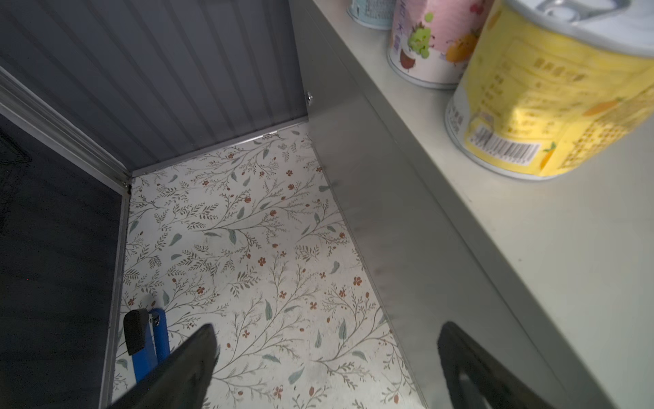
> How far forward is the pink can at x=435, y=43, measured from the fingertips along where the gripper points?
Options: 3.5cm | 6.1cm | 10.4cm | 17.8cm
10.4cm
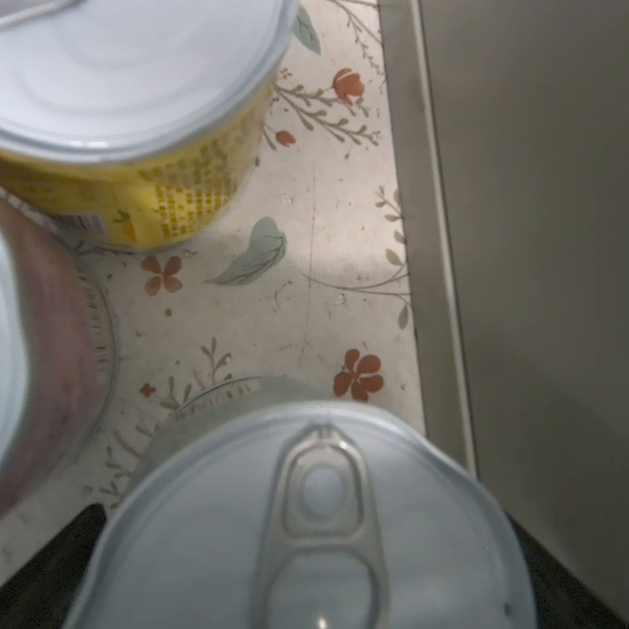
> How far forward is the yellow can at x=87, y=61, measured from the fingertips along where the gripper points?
1.2cm
